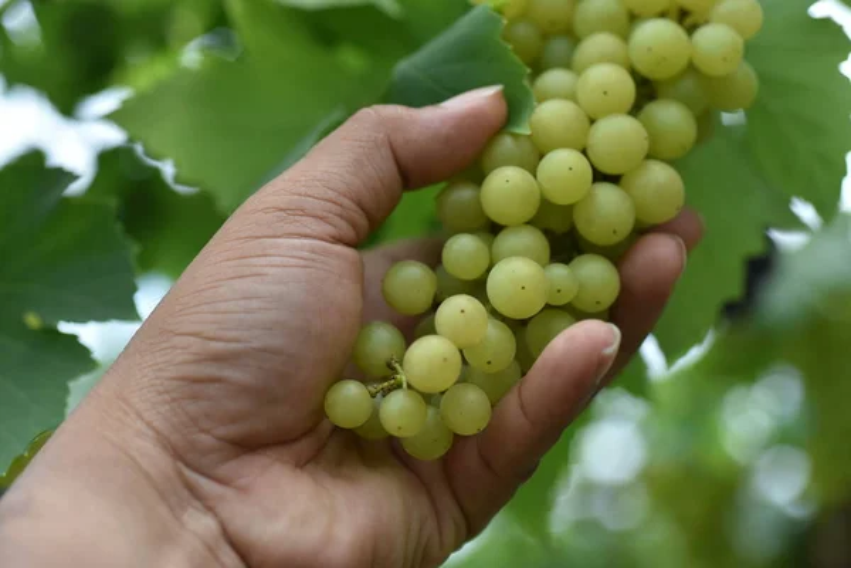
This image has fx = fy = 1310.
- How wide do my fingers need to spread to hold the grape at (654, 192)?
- 0.014 m
